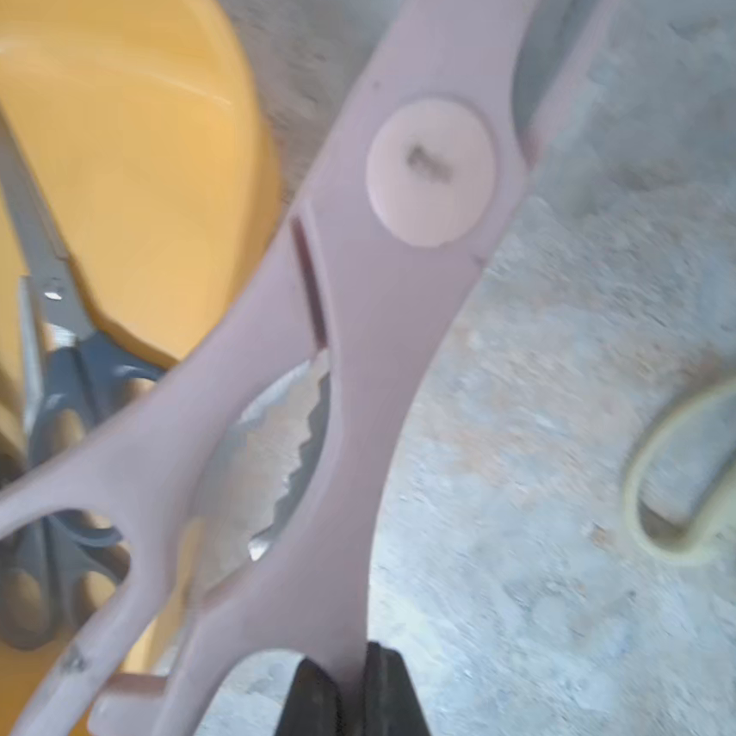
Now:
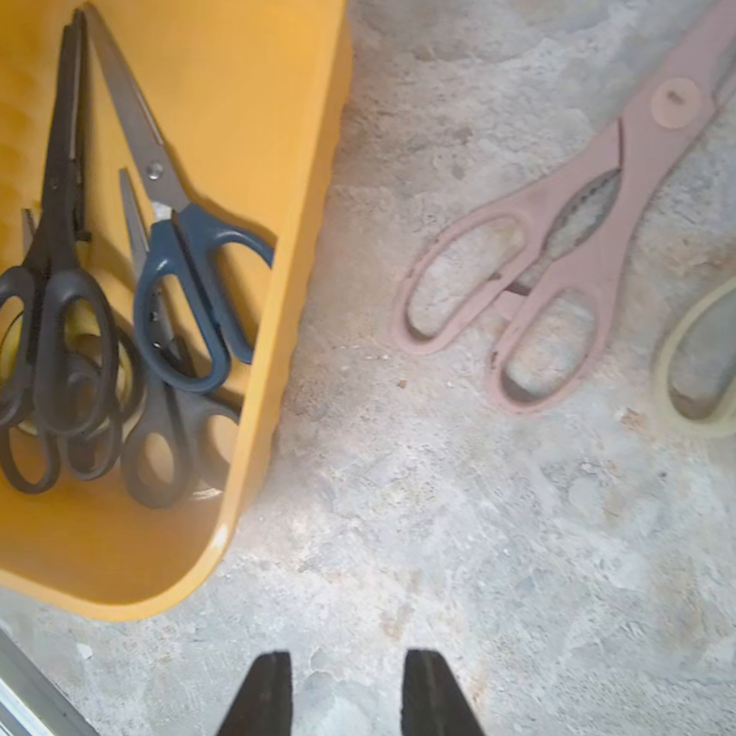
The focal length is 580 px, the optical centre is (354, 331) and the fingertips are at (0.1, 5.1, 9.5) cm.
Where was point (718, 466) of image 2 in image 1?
[689, 586]
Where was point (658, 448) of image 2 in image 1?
[627, 566]
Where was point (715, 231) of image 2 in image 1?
[689, 335]
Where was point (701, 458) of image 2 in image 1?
[671, 577]
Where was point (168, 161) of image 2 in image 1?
[69, 278]
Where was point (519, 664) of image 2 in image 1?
out of view
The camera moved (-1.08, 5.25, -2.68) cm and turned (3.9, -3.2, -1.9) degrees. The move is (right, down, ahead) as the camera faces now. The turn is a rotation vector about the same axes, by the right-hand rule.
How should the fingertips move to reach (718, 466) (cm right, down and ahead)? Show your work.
Match in image 1: (689, 586)
Lens distortion: small
With the camera's turn undone = (689, 586) rotated by (-3.9, 3.2, 1.9) degrees = (736, 657)
Parallax in y = 657 − 466 = 191 px
Pixels from centre = 657 − 331 = 326 px
Depth = (focal length × move down − pixels from centre × move ahead) / parallax = (580 × 5.25 − 326 × (-2.68)) / 191 = (3045 − (-873.68)) / 191 = 3918.68 / 191 = 20.5 cm
Right of the camera ≈ 12.9 cm
Down from the camera ≈ 4.5 cm
Offset = (right, down, depth) − fingertips = (12.9, 4.5, 20.5) − (0.1, 5.1, 9.5) = (12.8, -0.6, 11.0) cm
Would closing now pinch that exact spot? no
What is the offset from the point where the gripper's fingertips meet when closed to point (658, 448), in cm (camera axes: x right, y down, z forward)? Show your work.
Match in image 1: (627, 566)
Lens distortion: small
With the camera's turn undone = (627, 566) rotated by (-3.9, 3.2, 1.9) degrees = (668, 631)
Parallax in y = 631 − 448 = 183 px
Pixels from centre = 631 − 331 = 300 px
Depth = (focal length × move down − pixels from centre × move ahead) / parallax = (580 × 5.25 − 300 × (-2.68)) / 183 = (3045 − (-804)) / 183 = 3849 / 183 = 21.0 cm
Right of the camera ≈ 11.1 cm
Down from the camera ≈ 4.0 cm
Offset = (right, down, depth) − fingertips = (11.1, 4.0, 21.0) − (0.1, 5.1, 9.5) = (11.0, -1.1, 11.5) cm
Would closing now pinch that exact spot? no
